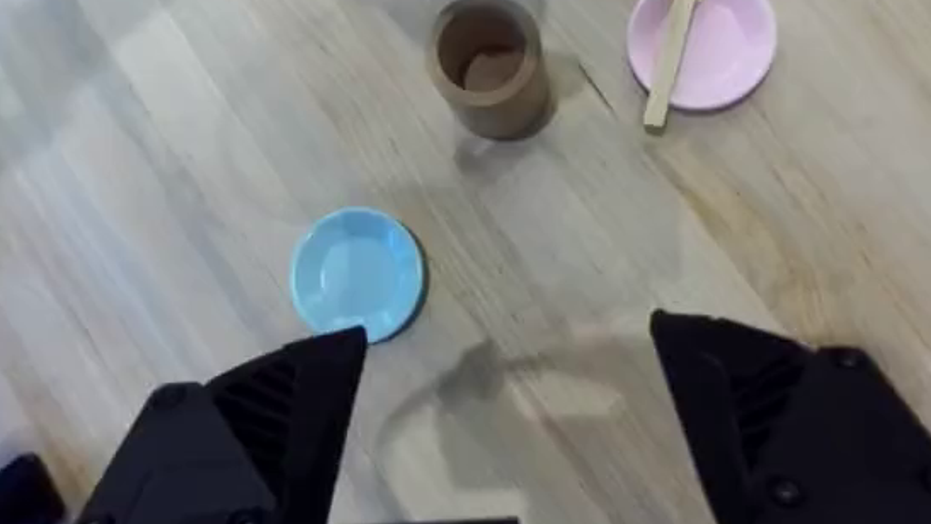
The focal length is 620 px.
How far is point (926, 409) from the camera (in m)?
0.320
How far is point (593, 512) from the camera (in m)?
0.339
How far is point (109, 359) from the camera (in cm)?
38.3
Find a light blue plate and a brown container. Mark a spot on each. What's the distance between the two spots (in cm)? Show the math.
Light blue plate: pixel (358, 274), depth ~ 36.3 cm
Brown container: pixel (489, 63), depth ~ 35.9 cm
Offset across the image ~ 14.4 cm
Depth offset = 36.3 - 35.9 = 0.4 cm
Total distance = sqrt(offset across the image**2 + depth offset**2) = sqrt(14.4**2 + 0.4**2) = 14.4 cm
